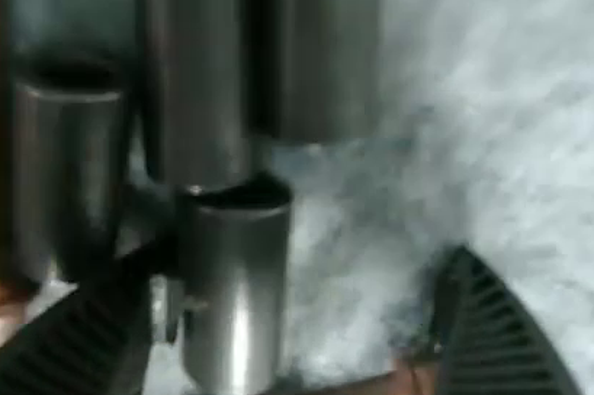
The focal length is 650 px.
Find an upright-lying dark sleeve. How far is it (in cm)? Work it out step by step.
Position in the image: (236, 282)
Edge pixels: (181, 282), (286, 288)
Size in pixels = sqrt((286 - 181)^2 + (288 - 282)^2) = 105 px
Actual size ≈ 1.7 cm
Depth = focal length * actual size / size in pixels = 650 * 1.7 / 105 = 10.5 cm
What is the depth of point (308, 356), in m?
0.122
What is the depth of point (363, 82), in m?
0.093
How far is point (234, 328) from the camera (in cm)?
10.6
